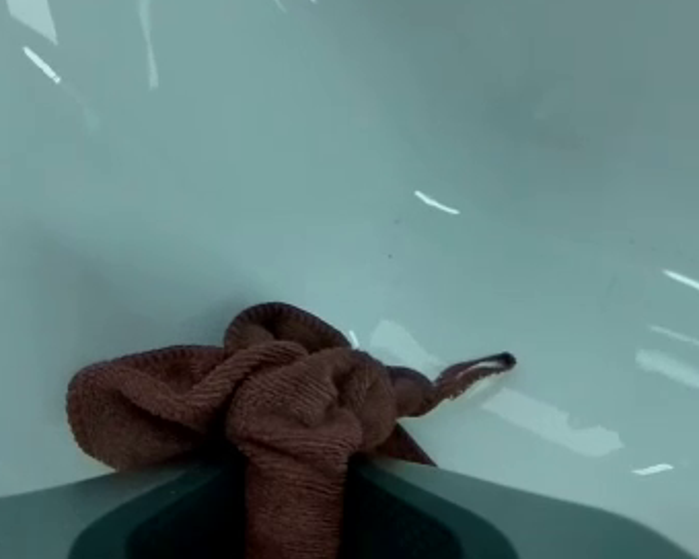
The distance from the camera to the reddish-brown cloth at (x=278, y=420) comes out to eight centimetres.
The estimated depth of the spot at pixel (x=393, y=208) from the camera is fourteen centimetres.
From the viewpoint of this photo, the spot at pixel (x=313, y=449) is eight centimetres away.
